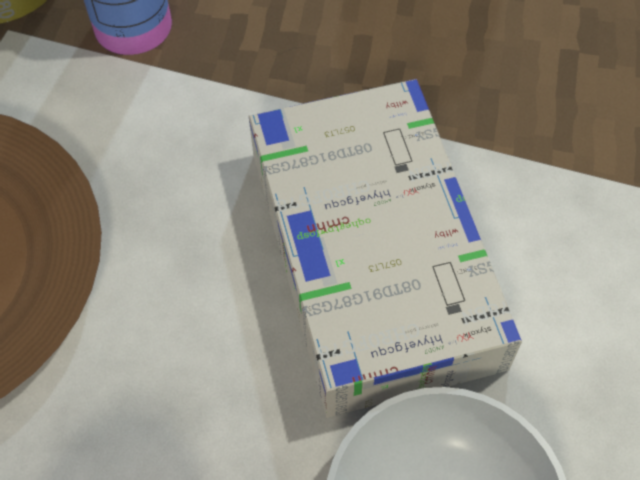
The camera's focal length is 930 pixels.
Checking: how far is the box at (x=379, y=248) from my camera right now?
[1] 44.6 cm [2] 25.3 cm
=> 1
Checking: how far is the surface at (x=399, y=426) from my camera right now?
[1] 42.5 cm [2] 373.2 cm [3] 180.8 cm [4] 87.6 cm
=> 1
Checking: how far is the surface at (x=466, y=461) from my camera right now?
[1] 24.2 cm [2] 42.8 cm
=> 2
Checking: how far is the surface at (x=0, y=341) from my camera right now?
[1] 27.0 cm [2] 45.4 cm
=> 2
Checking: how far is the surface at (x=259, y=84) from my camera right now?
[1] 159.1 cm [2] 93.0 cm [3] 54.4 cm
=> 3
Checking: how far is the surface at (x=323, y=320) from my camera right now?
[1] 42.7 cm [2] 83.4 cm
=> 1
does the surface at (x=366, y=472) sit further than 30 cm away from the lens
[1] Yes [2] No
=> 1
